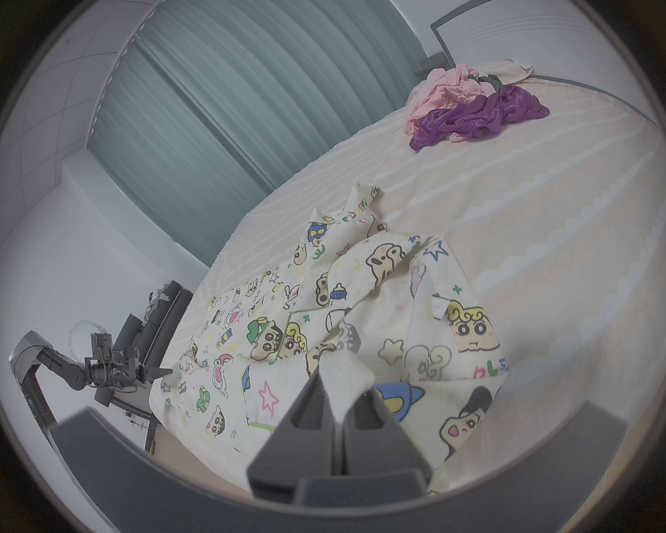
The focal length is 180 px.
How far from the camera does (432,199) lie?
21.5 cm

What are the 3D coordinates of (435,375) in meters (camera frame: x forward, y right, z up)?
(0.099, 0.069, -0.073)

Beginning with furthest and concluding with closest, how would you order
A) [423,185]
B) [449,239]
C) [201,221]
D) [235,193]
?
[201,221] → [235,193] → [423,185] → [449,239]

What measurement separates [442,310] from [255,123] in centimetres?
172.0

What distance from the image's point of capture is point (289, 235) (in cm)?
44.1

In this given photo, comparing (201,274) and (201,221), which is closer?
(201,221)

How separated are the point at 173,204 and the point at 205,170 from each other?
646 millimetres

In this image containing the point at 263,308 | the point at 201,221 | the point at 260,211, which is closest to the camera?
the point at 263,308

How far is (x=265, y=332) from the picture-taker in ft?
0.711

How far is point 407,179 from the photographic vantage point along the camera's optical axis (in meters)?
0.285

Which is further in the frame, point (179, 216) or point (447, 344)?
point (179, 216)

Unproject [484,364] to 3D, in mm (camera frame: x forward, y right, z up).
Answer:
(84, 98, -63)

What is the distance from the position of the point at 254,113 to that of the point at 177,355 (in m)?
1.648

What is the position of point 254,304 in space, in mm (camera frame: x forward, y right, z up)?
(306, -141, -69)

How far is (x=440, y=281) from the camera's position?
132 millimetres

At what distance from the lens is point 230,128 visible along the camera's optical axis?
114.8 cm

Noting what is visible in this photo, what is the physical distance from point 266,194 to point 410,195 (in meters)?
1.623

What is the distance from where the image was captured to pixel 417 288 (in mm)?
138

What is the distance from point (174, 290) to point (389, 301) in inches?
97.80

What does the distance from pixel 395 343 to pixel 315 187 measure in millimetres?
591

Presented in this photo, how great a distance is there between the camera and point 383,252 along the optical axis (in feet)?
0.574

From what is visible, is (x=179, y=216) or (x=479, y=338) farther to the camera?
(x=179, y=216)

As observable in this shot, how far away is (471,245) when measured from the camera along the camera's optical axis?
5.69 inches
